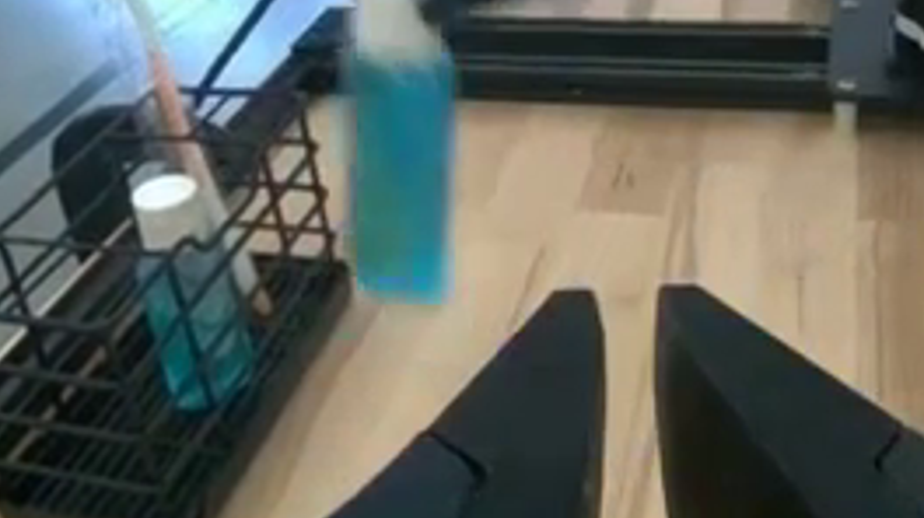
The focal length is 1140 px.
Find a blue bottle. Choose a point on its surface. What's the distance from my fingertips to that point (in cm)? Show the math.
Where the fingertips would meet: at (637, 331), depth ≈ 11.0 cm
Blue bottle: at (400, 148), depth ≈ 28.1 cm
Forward = object depth − fingertip depth = 28.1 − 11.0 = 17.1 cm
Right of the fingertips ≈ -4.3 cm
Down from the fingertips ≈ -1.5 cm
Distance = √(forward² + right² + down²) = √(17.1² + (-4.3)² + (-1.5)²) = 17.7 cm
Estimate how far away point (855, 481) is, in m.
0.067
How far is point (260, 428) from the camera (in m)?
0.427
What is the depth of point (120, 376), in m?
0.435
